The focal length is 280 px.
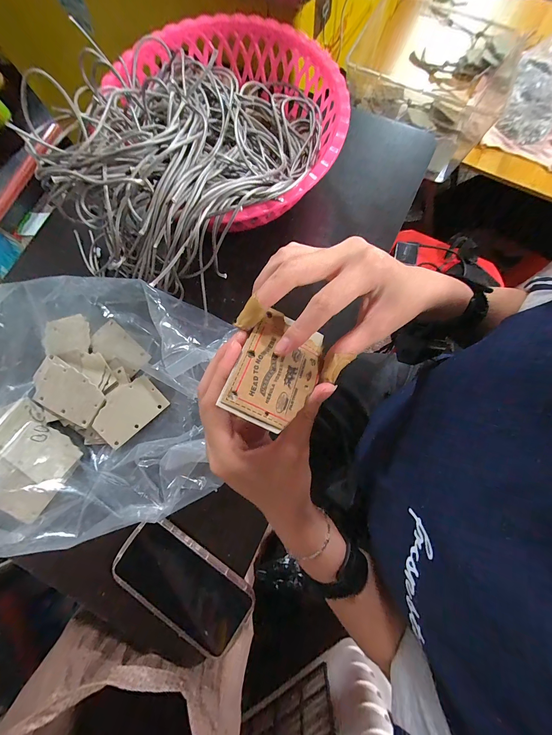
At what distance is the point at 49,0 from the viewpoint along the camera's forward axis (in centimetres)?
55.3

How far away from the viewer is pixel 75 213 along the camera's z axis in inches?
12.79

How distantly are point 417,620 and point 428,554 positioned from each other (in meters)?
0.045

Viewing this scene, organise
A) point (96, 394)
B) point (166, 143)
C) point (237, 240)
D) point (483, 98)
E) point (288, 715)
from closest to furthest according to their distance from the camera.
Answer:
point (166, 143) < point (96, 394) < point (237, 240) < point (288, 715) < point (483, 98)

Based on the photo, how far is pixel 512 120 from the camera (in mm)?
693

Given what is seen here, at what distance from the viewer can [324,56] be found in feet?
1.127

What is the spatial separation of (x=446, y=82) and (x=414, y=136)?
22.46 inches

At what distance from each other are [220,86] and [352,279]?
0.357 meters

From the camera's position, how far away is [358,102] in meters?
0.715

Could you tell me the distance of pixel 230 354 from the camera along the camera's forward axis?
17.5 centimetres

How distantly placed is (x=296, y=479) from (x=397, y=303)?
0.143m

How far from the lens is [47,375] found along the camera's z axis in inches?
14.06

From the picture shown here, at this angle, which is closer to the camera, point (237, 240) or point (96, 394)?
point (96, 394)

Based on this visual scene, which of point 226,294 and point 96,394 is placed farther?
point 226,294

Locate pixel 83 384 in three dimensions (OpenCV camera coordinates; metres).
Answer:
(-0.241, 0.022, 0.351)

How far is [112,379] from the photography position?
362 millimetres

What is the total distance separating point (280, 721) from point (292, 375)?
798mm

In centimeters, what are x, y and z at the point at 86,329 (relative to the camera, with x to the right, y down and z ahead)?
(-26.0, -5.2, 38.4)

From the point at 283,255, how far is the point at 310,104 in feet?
1.105

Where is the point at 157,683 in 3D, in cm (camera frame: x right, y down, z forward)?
(-12.1, 32.2, 28.5)

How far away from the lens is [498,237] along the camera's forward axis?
1.046 metres

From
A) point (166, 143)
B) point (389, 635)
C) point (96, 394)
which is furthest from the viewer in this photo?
point (96, 394)

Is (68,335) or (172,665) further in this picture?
(68,335)
